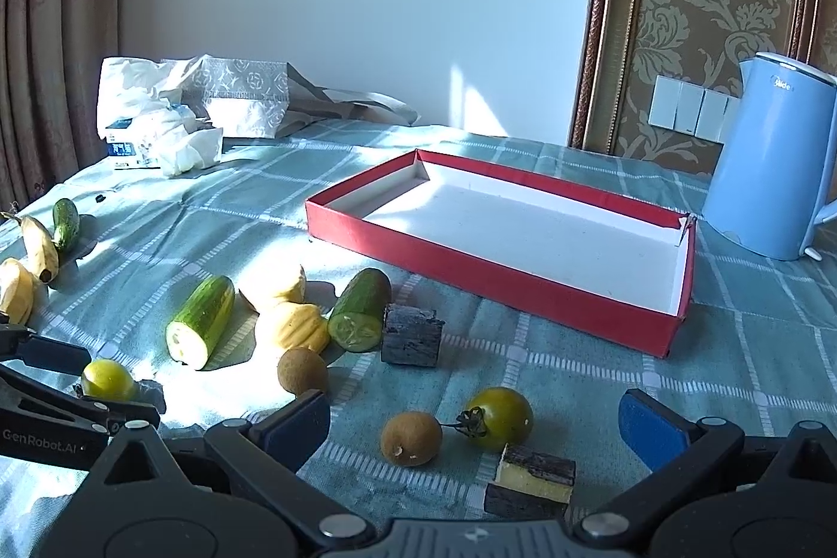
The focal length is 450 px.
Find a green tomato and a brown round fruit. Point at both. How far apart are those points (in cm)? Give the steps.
Green tomato: pixel (497, 416), depth ≈ 20.7 cm
Brown round fruit: pixel (411, 440), depth ≈ 19.7 cm
Difference across the image ≈ 4.1 cm
Depth difference = 20.7 − 19.7 = 1.0 cm
Distance = √(difference across the image² + depth difference²) = √(4.1² + 1.0²) = 4.2 cm
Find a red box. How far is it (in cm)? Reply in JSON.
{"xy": [603, 264], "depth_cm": 38.2}
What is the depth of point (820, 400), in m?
0.261
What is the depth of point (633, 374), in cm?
27.8
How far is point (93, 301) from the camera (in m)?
0.276
